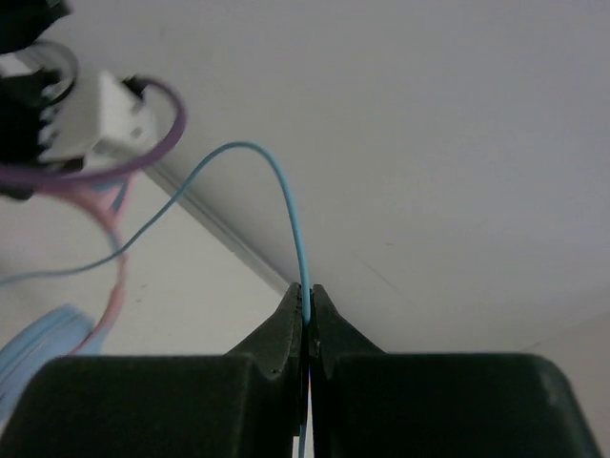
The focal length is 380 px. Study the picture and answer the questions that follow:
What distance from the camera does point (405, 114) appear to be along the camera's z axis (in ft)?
1.918

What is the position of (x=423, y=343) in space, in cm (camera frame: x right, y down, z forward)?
(24.3, 23.6, 78.7)

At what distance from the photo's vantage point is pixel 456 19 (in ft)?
1.635

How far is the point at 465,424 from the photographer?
0.031 m

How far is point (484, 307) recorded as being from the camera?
70.3cm

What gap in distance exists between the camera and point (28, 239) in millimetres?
519

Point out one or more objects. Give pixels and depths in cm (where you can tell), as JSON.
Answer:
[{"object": "thin pale blue cable", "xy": [287, 191]}, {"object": "headband", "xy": [117, 272], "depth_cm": 57.3}]

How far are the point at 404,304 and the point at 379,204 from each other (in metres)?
0.222

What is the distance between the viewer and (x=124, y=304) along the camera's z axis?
0.553 metres

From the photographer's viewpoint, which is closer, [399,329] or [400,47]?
[400,47]

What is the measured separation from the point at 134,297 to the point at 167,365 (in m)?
0.594

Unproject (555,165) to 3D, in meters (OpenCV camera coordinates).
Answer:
(0.361, -0.094, 0.545)

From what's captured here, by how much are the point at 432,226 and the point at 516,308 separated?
0.222 meters

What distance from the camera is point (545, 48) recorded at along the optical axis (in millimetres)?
481

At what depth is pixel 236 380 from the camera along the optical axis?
3.4cm

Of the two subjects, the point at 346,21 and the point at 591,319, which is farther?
the point at 591,319

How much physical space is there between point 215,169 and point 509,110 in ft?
1.706

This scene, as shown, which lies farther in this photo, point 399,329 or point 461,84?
point 399,329
